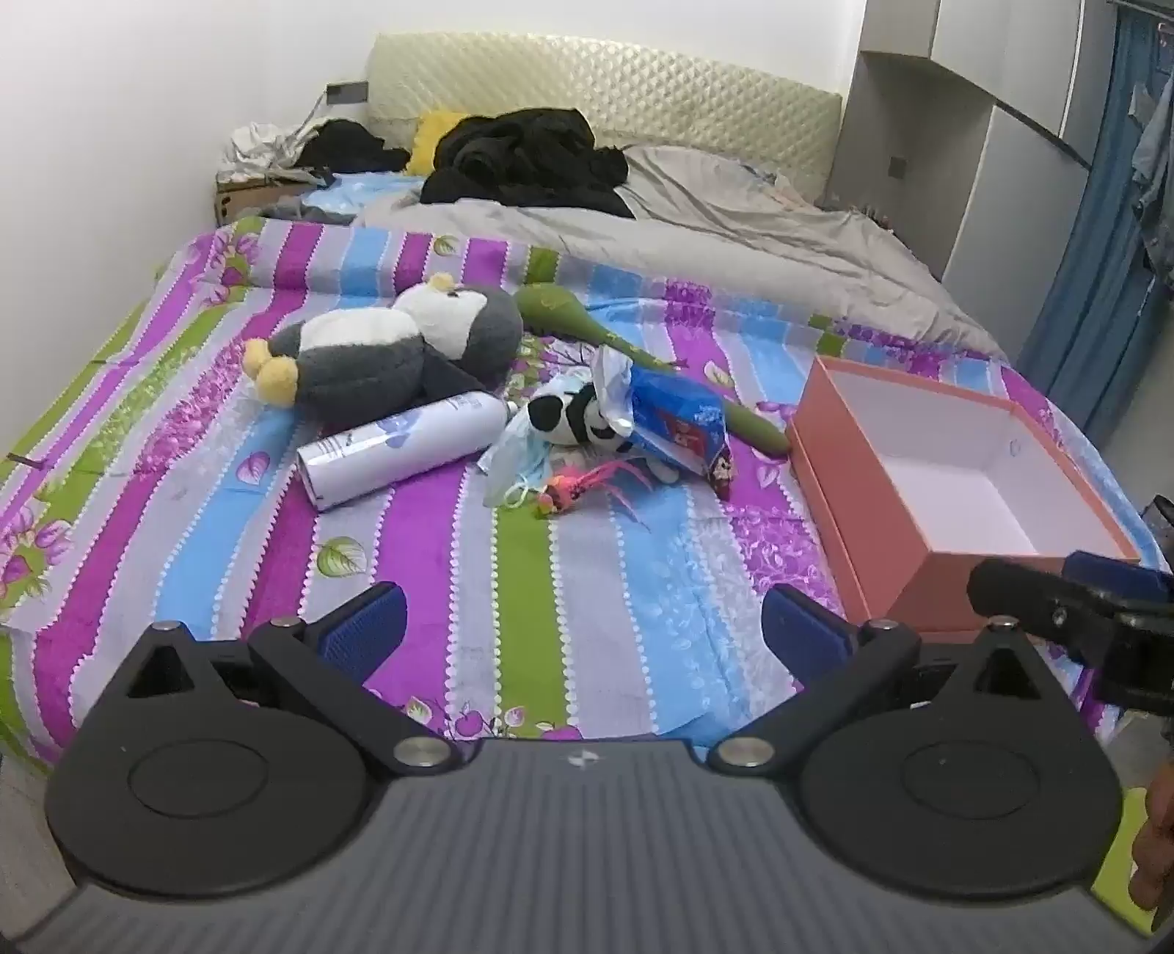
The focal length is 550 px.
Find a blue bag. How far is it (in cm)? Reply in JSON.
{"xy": [672, 423], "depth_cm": 50.6}
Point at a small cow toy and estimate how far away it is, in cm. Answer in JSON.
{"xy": [569, 417], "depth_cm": 52.1}
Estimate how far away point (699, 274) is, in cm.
83.5
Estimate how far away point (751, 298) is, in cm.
83.5
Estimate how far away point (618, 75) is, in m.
1.640
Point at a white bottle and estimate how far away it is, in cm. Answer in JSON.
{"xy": [400, 450], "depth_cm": 47.4}
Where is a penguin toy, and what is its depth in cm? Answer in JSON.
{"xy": [382, 349], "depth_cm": 50.6}
